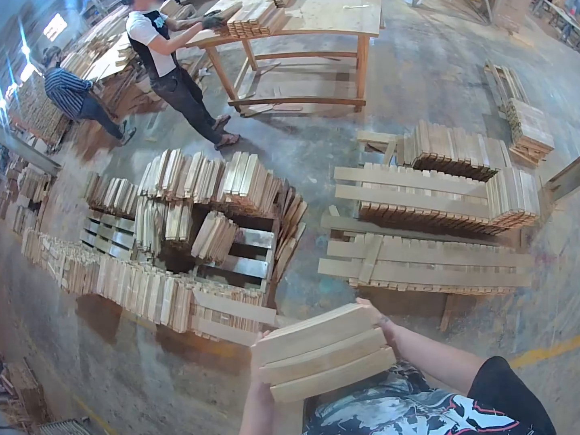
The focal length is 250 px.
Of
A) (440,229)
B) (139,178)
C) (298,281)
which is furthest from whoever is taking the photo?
(139,178)

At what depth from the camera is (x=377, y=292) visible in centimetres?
135.0

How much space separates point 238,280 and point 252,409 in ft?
4.308

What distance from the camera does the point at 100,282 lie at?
46.03 inches

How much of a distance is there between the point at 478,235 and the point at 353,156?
1008 mm

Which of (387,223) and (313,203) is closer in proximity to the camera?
(387,223)

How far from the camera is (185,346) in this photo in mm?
1463

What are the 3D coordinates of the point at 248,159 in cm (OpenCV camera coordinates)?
(-22.1, -30.5, 128.3)

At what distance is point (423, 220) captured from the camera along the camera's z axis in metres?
1.260

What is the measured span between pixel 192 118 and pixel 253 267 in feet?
3.444

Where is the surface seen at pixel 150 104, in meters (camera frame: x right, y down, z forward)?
(-1.621, -1.277, 2.301)

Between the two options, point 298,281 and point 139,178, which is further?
point 139,178

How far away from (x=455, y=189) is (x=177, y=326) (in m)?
1.614

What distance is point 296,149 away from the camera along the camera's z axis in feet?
5.806

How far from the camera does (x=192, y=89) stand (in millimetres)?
1350

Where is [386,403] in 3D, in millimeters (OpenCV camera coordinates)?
(147, 295, 288)

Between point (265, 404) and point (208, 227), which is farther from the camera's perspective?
point (208, 227)

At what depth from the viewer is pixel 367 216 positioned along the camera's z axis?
1.371m

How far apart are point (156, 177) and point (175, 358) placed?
1.269 metres

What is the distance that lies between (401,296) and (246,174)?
1.137 metres

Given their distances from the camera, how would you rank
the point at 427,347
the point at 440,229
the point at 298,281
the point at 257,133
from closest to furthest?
the point at 427,347
the point at 440,229
the point at 298,281
the point at 257,133

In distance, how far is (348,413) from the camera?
0.282 metres

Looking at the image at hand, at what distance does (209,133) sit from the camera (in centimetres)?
164.8
